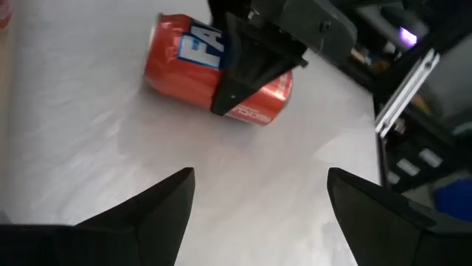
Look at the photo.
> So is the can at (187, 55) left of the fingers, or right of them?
Left, I think.
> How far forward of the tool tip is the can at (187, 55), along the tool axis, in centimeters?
About 7.8 centimeters, forward only.
